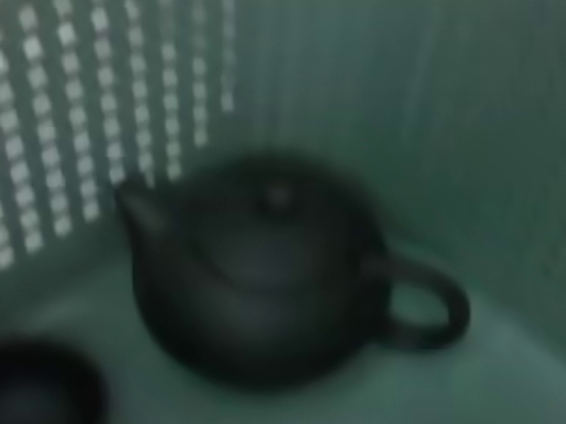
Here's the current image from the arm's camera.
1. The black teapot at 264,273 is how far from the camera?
34.0cm.
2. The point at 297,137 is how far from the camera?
37.3cm.
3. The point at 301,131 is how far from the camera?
37.1cm.
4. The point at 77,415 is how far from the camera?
34.2cm.
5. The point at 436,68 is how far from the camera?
33.2cm.
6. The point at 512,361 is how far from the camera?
37.0cm.
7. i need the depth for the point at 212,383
35.9cm.
